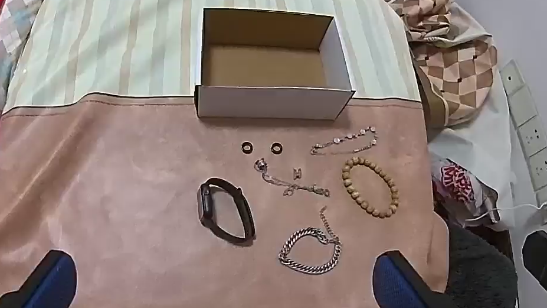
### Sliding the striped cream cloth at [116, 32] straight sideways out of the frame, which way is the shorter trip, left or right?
Left.

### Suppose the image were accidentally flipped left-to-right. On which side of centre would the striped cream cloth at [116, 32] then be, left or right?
Right.

